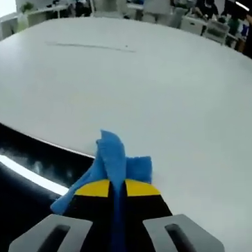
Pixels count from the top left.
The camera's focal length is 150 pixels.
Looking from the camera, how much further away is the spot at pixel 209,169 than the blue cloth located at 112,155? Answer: 3.6 cm
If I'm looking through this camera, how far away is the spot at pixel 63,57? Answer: 31.0 cm
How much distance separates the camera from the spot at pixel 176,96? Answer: 24.3 cm
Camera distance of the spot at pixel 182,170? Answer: 15.5 cm
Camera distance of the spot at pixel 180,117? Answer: 21.0 cm
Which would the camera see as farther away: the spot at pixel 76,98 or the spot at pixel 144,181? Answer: the spot at pixel 76,98
